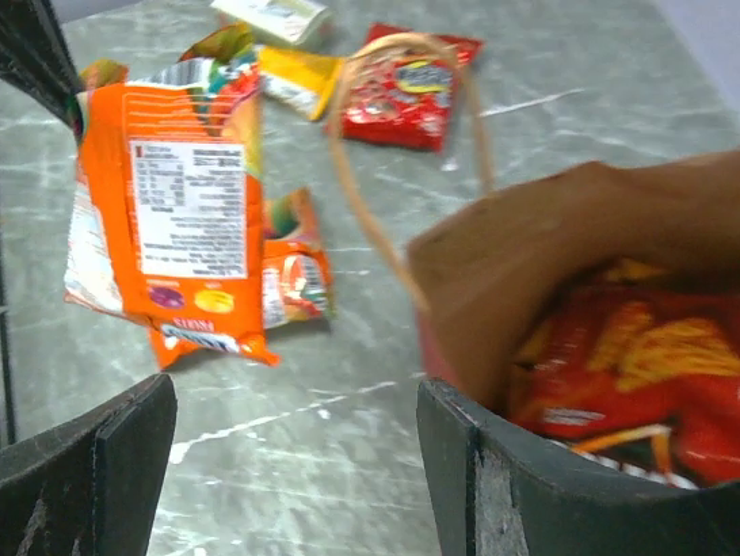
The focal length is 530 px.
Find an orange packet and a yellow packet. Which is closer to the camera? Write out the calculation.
Orange packet: pixel (296, 270), depth ≈ 44.1 cm
Yellow packet: pixel (298, 77), depth ≈ 51.8 cm
Depths: 44.1 < 51.8
Answer: orange packet
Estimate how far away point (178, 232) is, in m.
0.24
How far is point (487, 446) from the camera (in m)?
0.09
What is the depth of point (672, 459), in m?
0.25
